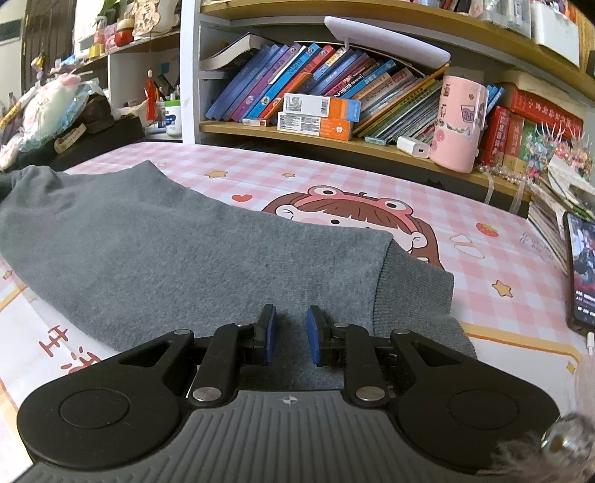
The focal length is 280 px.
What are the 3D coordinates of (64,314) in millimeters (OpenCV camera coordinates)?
(-150, 45, 138)

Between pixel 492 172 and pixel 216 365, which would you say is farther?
pixel 492 172

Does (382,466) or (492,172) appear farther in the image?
(492,172)

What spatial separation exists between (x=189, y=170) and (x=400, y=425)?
45.0cm

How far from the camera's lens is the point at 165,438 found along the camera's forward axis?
40 millimetres

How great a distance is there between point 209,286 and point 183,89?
0.55m

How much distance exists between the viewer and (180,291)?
0.483 ft

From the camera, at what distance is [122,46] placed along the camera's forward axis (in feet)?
1.84

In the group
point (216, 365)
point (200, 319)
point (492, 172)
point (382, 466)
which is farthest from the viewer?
point (492, 172)

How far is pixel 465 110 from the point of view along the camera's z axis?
0.34 m

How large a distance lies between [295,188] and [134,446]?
354 mm

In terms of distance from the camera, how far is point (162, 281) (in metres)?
0.15

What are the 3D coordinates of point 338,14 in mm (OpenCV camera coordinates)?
(103, -476, 410)

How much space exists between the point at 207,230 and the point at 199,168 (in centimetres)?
28.6

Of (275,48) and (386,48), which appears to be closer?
(386,48)

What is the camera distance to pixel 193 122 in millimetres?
548

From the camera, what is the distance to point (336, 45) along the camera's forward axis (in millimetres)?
444

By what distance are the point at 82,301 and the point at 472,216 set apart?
0.46m

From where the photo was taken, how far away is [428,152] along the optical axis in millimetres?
436

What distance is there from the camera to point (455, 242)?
0.28 meters

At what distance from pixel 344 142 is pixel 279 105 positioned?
173 millimetres

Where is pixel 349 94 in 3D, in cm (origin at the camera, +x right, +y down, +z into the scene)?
(12.0, -30.5, 48.2)

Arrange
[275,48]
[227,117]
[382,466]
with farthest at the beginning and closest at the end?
1. [227,117]
2. [275,48]
3. [382,466]
